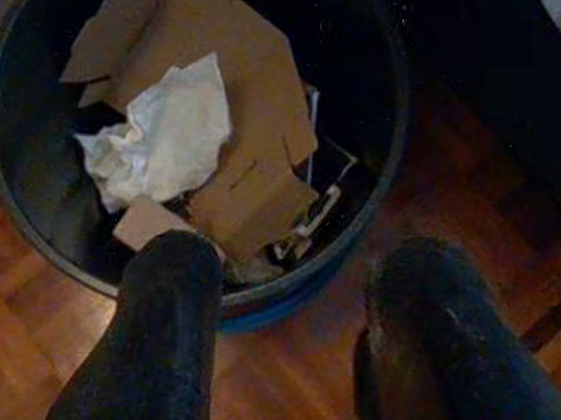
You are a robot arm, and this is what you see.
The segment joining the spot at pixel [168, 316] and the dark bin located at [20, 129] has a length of forty-one centimetres.
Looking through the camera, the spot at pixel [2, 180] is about thirty-nine centimetres away.
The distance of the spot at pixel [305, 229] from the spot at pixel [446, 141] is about thirty-one centimetres.
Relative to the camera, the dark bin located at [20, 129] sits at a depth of forty-four centimetres.
